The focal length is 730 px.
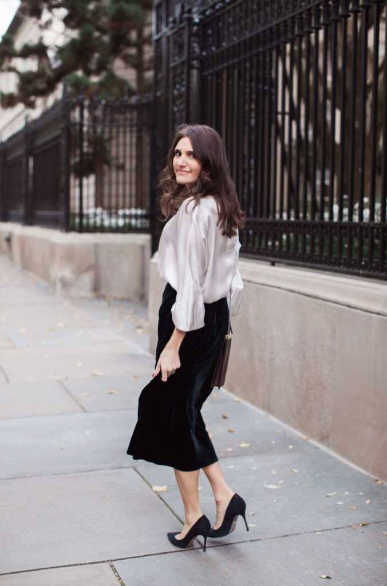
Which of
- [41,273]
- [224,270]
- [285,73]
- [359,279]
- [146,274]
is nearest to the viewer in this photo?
[224,270]

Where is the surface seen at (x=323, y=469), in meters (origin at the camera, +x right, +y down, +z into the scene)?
(0.80, 1.09, 4.51)

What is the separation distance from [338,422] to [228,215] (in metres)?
2.02

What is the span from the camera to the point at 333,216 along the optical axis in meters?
5.14

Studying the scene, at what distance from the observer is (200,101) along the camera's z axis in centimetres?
714

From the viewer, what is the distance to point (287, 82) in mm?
6023

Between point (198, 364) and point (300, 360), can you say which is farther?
point (300, 360)

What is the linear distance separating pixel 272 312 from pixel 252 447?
1102 millimetres

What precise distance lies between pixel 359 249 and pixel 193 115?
3.20 m

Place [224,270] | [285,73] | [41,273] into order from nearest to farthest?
[224,270], [285,73], [41,273]

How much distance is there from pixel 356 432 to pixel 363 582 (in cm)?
140

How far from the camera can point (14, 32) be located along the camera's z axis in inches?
1762

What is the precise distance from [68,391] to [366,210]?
9.87 feet

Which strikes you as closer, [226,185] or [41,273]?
[226,185]

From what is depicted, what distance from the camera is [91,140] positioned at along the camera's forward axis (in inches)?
626

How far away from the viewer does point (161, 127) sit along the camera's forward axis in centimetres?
1023

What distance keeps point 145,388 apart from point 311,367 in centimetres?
191

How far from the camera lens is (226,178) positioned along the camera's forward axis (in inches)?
131

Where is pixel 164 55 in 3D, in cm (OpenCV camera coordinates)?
(-34, -276, 848)

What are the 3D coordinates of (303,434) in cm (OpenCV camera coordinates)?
(77, 100, 516)

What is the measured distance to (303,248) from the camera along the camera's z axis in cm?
538

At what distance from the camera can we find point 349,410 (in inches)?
179
